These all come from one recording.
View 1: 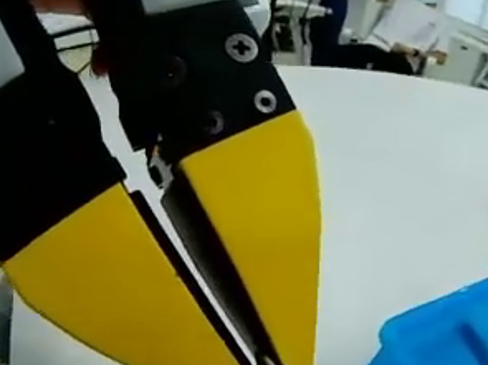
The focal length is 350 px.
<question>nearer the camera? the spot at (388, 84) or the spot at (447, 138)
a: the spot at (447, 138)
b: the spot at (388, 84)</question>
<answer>a: the spot at (447, 138)</answer>
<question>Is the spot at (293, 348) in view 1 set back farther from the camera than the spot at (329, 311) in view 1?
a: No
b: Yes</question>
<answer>a: No</answer>
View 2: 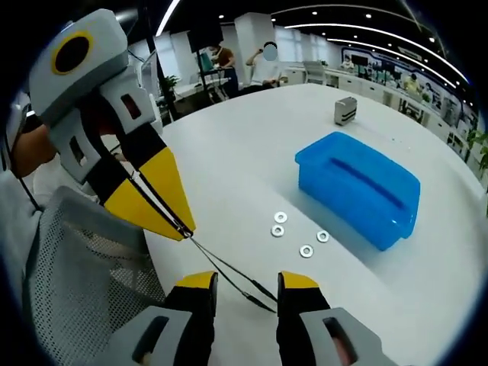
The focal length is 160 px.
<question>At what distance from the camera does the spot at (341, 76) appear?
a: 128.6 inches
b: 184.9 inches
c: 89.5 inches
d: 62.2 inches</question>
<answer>d: 62.2 inches</answer>
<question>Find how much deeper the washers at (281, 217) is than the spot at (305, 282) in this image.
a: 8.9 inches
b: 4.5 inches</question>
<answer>b: 4.5 inches</answer>
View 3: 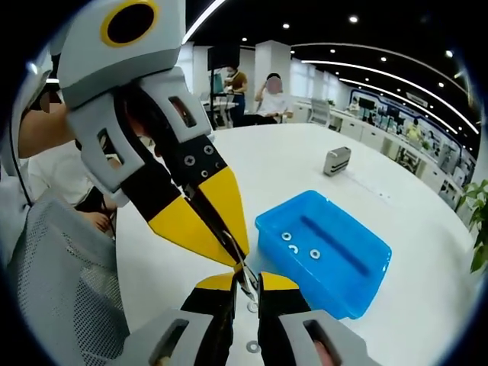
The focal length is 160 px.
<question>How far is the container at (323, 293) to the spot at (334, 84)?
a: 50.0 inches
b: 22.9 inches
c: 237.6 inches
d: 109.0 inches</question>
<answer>c: 237.6 inches</answer>
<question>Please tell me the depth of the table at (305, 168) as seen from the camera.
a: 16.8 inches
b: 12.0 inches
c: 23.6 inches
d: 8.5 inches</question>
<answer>a: 16.8 inches</answer>
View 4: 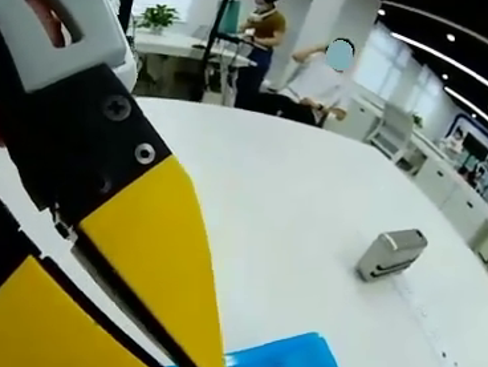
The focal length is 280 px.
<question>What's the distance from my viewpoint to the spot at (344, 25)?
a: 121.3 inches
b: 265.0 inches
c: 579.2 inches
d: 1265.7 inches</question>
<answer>a: 121.3 inches</answer>
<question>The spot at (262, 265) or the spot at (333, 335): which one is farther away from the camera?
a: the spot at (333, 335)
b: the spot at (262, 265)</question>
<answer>b: the spot at (262, 265)</answer>
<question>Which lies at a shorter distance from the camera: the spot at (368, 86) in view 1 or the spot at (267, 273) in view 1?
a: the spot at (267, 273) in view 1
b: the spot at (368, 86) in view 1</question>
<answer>a: the spot at (267, 273) in view 1</answer>
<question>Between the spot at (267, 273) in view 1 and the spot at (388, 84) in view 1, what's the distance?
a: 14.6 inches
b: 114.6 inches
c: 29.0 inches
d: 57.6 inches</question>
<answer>c: 29.0 inches</answer>
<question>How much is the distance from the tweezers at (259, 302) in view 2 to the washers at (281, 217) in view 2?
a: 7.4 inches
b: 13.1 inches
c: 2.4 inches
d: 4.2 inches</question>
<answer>d: 4.2 inches</answer>
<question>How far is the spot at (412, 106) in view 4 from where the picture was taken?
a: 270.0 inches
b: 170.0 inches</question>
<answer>b: 170.0 inches</answer>
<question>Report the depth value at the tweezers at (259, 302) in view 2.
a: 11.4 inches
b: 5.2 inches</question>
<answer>b: 5.2 inches</answer>
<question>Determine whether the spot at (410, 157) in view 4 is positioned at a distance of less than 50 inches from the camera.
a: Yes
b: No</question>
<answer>b: No</answer>
